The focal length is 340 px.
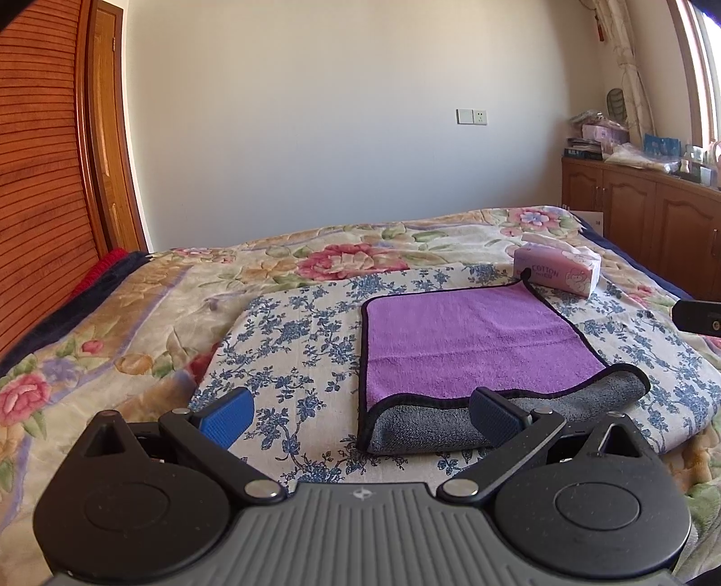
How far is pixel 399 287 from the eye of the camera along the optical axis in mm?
579

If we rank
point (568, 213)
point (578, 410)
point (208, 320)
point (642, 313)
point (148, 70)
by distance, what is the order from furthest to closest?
point (148, 70)
point (568, 213)
point (208, 320)
point (642, 313)
point (578, 410)

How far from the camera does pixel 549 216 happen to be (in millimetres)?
940

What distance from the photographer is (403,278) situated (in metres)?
0.605

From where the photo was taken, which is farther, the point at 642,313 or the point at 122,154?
the point at 122,154

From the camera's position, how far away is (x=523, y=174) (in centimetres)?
160.1

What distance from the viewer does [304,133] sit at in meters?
1.482

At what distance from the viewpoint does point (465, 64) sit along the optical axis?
4.360ft

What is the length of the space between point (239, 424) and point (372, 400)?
202 mm

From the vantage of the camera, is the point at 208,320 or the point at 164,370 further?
the point at 208,320

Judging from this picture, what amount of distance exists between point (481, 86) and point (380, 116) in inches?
22.85

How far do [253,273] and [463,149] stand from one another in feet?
4.370

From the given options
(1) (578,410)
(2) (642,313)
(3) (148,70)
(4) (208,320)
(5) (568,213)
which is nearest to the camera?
(1) (578,410)

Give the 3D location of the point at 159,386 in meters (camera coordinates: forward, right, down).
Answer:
(0.391, -0.280, 0.101)

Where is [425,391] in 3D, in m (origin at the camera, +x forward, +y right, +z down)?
(0.319, 0.060, 0.077)

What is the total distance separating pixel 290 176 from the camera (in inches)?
62.04

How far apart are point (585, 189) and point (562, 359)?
1599mm

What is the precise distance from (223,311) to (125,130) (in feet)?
5.317

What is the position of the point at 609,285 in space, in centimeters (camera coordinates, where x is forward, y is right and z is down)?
(48.6, 44.2, -4.9)

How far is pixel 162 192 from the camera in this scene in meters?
1.541

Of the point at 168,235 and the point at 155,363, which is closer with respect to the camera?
the point at 155,363

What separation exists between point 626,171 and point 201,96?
2.093 meters

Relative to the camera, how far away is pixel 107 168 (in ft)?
4.040
